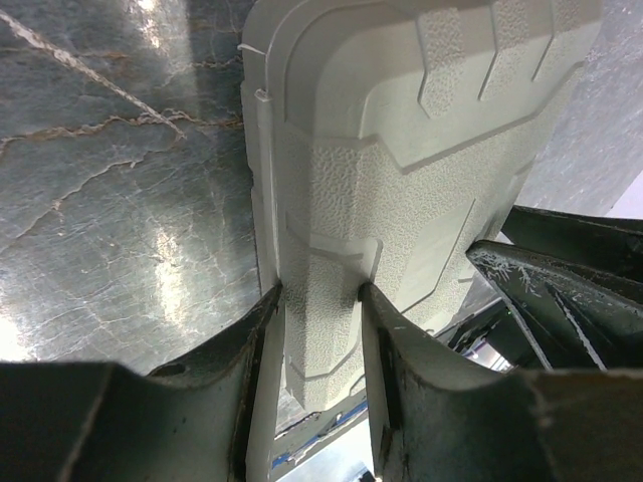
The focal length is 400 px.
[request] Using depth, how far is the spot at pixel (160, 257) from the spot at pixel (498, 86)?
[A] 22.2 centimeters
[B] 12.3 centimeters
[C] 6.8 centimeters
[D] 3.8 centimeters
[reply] B
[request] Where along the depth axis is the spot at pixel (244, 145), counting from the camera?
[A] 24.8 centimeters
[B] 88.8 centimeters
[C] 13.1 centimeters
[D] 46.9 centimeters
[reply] C
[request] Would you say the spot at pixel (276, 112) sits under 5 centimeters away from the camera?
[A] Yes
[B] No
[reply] B
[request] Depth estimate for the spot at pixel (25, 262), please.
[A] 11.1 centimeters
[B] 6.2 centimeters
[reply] A
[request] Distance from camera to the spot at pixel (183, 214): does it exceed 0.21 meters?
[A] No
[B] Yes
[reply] A
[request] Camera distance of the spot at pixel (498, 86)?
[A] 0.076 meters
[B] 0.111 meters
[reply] B
